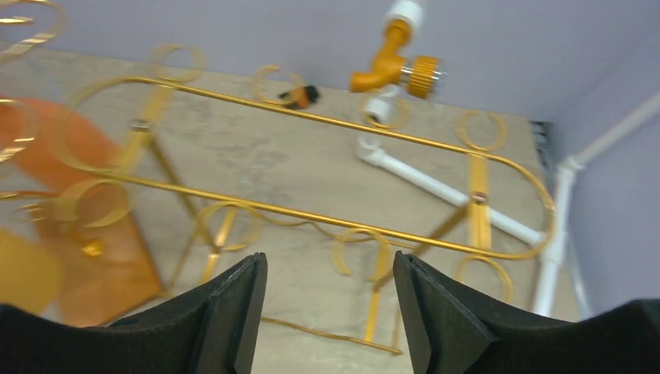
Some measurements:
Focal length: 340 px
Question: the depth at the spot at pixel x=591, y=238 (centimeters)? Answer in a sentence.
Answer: The camera sees the spot at pixel x=591, y=238 at a depth of 60.4 cm.

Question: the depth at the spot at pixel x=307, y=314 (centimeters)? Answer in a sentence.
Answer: The camera sees the spot at pixel x=307, y=314 at a depth of 49.4 cm.

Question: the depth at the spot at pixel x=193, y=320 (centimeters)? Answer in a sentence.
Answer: The camera sees the spot at pixel x=193, y=320 at a depth of 7.5 cm.

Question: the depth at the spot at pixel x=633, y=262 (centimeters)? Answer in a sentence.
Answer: The camera sees the spot at pixel x=633, y=262 at a depth of 52.5 cm.

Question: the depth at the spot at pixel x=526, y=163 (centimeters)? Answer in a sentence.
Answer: The camera sees the spot at pixel x=526, y=163 at a depth of 67.8 cm.

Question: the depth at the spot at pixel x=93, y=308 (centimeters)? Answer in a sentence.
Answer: The camera sees the spot at pixel x=93, y=308 at a depth of 44.5 cm.

